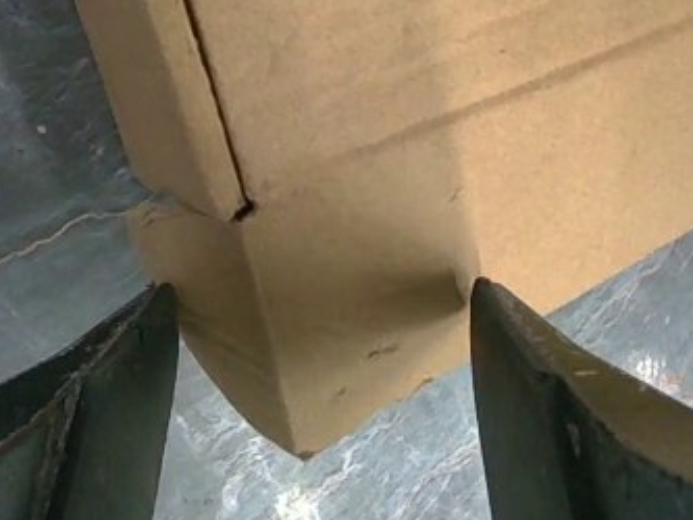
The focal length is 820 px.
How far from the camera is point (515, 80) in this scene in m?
0.141

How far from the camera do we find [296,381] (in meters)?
0.138

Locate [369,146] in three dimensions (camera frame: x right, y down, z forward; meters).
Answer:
(0.004, -0.018, 0.129)

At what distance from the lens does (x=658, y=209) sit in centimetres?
17.5

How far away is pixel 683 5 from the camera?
0.158 meters

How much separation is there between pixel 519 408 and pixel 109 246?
0.093 m

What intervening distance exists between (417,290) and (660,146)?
0.064m

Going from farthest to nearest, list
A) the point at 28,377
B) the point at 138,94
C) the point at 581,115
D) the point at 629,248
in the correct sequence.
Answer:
the point at 629,248 → the point at 581,115 → the point at 138,94 → the point at 28,377

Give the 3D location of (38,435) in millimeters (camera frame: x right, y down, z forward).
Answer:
(-31, 18, 83)

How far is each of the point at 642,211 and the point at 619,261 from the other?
0.45 inches

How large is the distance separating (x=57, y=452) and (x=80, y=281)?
8.5 cm

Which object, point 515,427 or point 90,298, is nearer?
point 515,427

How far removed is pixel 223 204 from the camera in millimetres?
120

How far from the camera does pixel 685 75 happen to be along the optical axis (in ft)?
0.541

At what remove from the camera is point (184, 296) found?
0.507 ft

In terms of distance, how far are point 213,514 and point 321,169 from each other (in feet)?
0.341

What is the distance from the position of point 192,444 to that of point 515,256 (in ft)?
0.279

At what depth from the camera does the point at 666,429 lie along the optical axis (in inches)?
3.35

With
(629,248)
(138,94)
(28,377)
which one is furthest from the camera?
(629,248)

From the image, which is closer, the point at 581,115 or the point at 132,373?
the point at 132,373

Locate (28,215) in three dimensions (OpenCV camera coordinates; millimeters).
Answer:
(-62, -9, 157)

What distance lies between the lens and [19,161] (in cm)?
15.4
